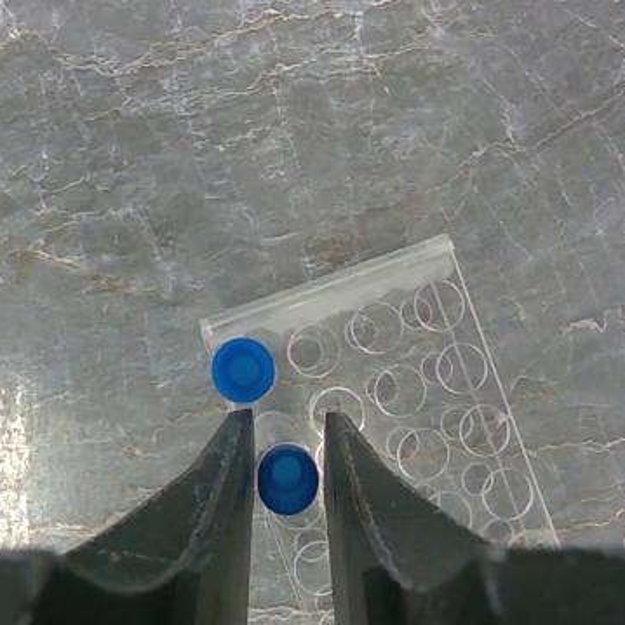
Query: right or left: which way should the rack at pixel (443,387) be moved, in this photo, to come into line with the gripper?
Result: Left
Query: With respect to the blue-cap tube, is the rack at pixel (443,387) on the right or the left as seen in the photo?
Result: Right
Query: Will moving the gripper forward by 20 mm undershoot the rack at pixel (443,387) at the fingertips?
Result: Yes
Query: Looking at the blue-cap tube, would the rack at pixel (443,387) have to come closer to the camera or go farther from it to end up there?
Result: Closer
